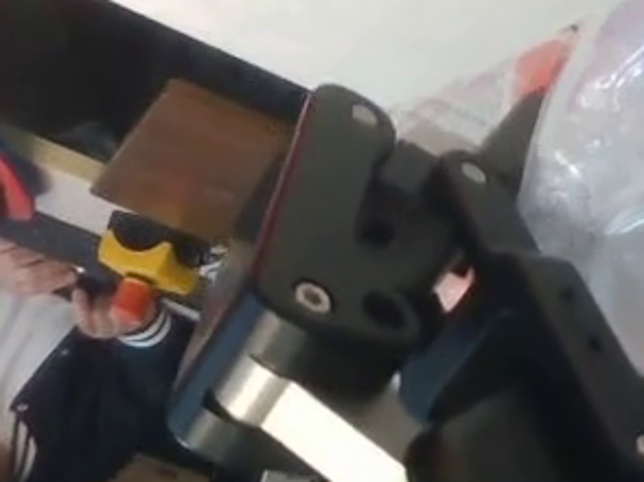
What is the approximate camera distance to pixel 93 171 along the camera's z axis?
1315 mm

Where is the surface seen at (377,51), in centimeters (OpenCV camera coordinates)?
(2.7, -8.9, 64.1)

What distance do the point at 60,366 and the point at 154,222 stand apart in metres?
0.741

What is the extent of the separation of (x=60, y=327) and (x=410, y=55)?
4.856 ft

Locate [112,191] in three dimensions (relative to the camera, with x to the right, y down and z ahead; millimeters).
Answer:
(-187, -43, 1224)

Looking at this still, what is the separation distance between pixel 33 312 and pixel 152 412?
230mm

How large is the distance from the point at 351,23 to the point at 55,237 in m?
0.990

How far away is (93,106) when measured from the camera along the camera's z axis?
69.06 inches

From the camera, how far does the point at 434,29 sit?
1.971 feet

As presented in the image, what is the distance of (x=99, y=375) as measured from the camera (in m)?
2.023

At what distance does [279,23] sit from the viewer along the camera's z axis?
64.8cm

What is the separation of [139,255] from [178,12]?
0.695 m

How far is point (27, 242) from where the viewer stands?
160.5 centimetres

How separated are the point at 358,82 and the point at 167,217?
58.6 centimetres

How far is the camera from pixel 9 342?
6.608 feet

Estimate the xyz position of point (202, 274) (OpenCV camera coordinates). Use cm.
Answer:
(-12.6, 3.6, 142.8)

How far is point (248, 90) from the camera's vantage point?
3.065 feet

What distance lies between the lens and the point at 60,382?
6.610 ft
